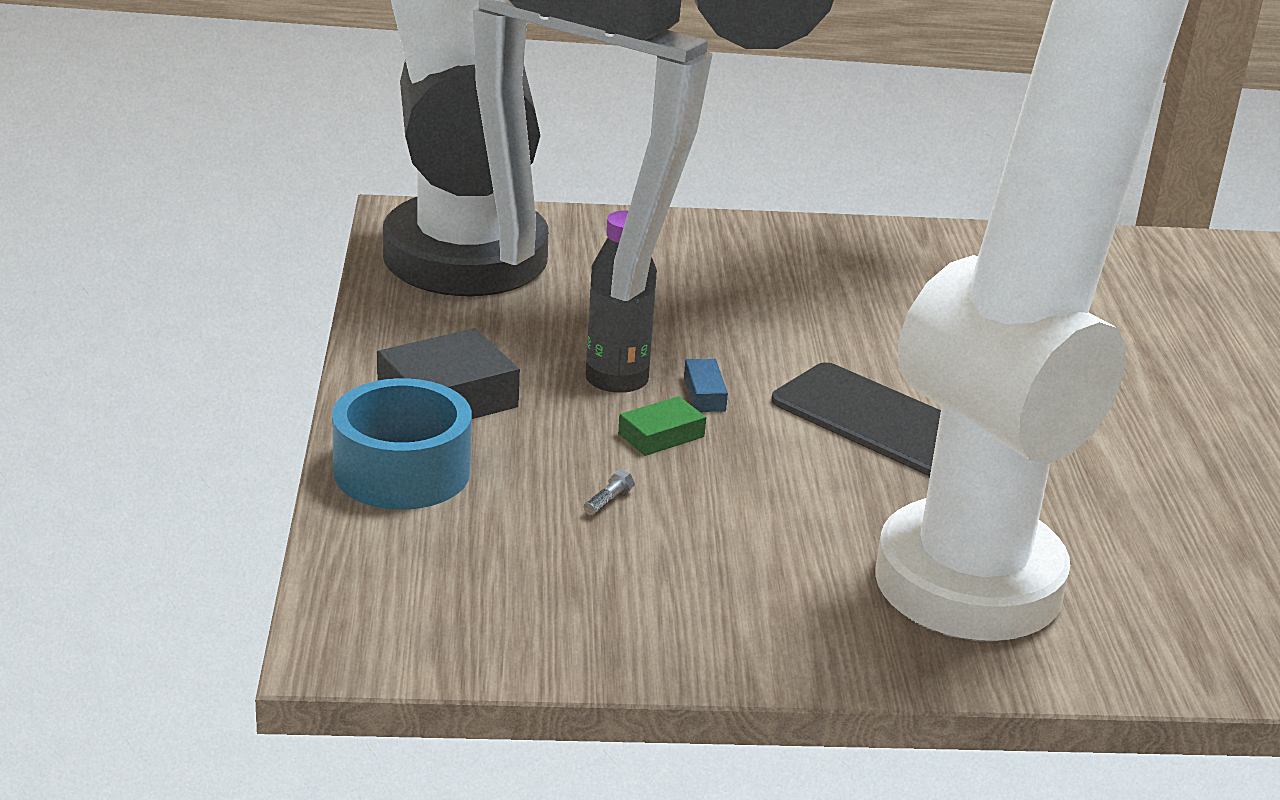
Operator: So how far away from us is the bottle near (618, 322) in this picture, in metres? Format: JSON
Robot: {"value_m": 1.4}
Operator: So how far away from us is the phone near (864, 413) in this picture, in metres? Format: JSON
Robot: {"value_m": 1.5}
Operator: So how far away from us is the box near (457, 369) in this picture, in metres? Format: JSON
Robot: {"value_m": 1.4}
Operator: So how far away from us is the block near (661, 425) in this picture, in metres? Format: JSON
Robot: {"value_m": 1.4}
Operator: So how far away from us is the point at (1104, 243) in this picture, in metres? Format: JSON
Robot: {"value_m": 1.1}
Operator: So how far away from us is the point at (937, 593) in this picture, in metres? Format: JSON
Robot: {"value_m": 1.2}
